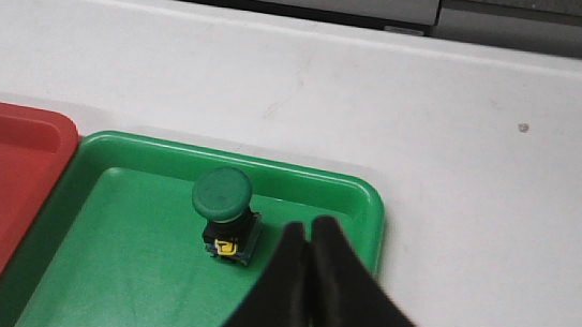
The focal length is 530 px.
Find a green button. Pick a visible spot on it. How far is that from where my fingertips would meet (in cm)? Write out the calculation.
Where the fingertips would meet: pixel (318, 261), depth ≈ 11.7 cm
Green button: pixel (221, 195), depth ≈ 33.4 cm
Ahead = object depth − fingertip depth = 33.4 − 11.7 = 21.7 cm
Right of the fingertips ≈ -5.6 cm
Down from the fingertips ≈ 1.8 cm
Straight-line distance = √(ahead² + right² + down²) = √(21.7² + (-5.6)² + 1.8²) = 22.5 cm
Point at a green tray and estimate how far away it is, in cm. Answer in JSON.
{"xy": [131, 295], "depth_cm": 37.5}
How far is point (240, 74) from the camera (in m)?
0.502
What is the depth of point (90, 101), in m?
0.488
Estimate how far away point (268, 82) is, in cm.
49.5
